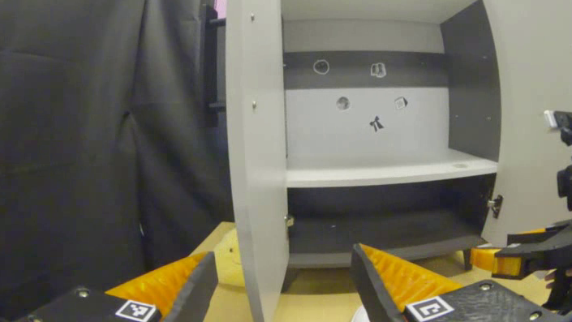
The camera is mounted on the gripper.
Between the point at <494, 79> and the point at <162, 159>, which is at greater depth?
the point at <162, 159>
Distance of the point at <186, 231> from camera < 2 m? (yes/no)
yes
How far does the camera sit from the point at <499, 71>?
0.383 m
